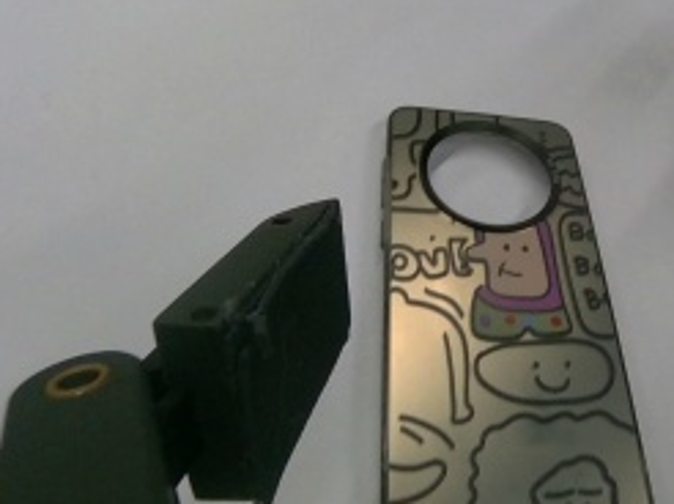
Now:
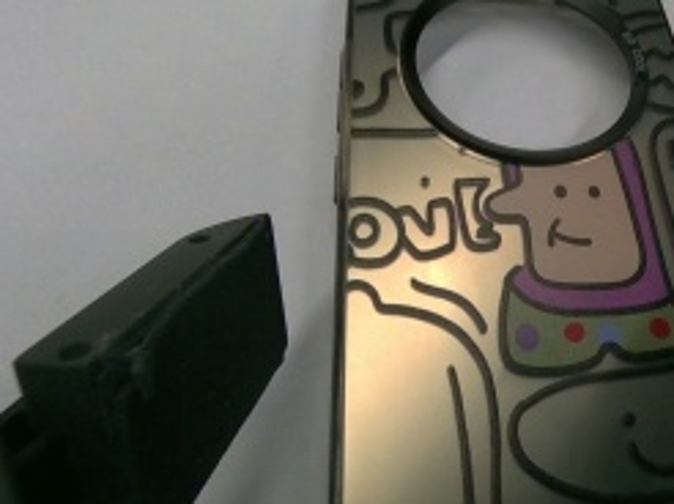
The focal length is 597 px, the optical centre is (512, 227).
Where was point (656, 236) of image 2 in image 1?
[557, 274]
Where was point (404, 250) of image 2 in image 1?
[420, 273]
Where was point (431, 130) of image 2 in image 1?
[436, 209]
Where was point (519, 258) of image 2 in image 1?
[482, 281]
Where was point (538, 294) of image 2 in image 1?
[492, 300]
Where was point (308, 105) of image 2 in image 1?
[361, 192]
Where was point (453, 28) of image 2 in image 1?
[447, 150]
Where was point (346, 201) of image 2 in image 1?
[389, 245]
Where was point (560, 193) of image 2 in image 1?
[506, 248]
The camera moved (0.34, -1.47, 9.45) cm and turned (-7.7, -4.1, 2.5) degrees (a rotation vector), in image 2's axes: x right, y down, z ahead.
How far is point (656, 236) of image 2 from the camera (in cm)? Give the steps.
Same point in image 1: (557, 274)
Lens distortion: small
With the camera's turn undone = (557, 274) rotated by (7.7, 4.1, -2.5) degrees = (601, 191)
Parallax in x = 601 - 656 = -55 px
Pixels from centre = 601 - 512 = 89 px
Depth = (focal length × move right - pixels from centre × move ahead) / parallax = (597 × 0.34 - 89 × 9.45) / (-55) = (202.98 - 841.05) / (-55) = -638.07 / (-55) = 11.6 cm
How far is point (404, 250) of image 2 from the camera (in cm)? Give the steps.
Same point in image 1: (420, 273)
Lens distortion: small
With the camera's turn undone = (420, 273) rotated by (7.7, 4.1, -2.5) degrees = (464, 196)
Parallax in x = 464 - 404 = 60 px
Pixels from centre = 464 - 512 = -48 px
Depth = (focal length × move right - pixels from centre × move ahead) / parallax = (597 × 0.34 - (-48) × 9.45) / 60 = (202.98 - (-453.6)) / 60 = 656.58 / 60 = 10.9 cm
